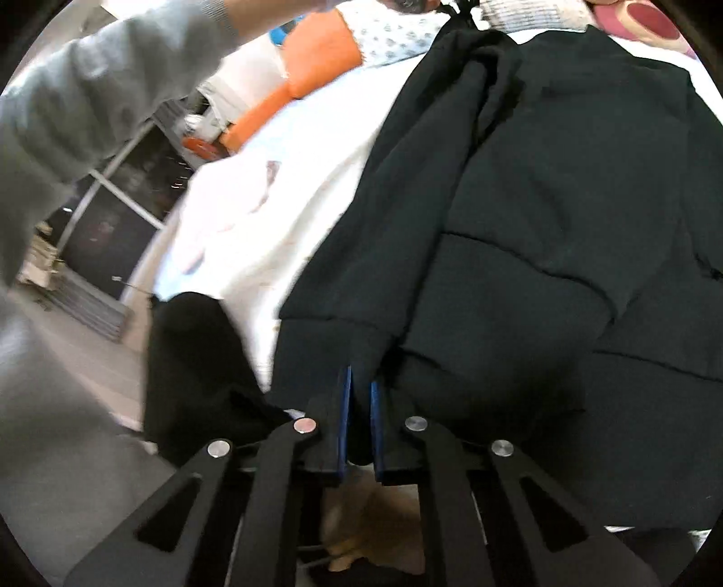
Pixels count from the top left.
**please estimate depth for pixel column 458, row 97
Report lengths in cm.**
I'd say 14.7 cm.

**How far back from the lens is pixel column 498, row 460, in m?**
About 0.058 m.

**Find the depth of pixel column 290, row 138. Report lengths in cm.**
It's about 71.6 cm away.

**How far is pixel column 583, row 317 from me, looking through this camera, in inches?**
Roughly 3.8 in.

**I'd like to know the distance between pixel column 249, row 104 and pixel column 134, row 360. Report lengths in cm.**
approx 231.7 cm

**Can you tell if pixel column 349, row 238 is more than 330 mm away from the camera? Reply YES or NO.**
NO

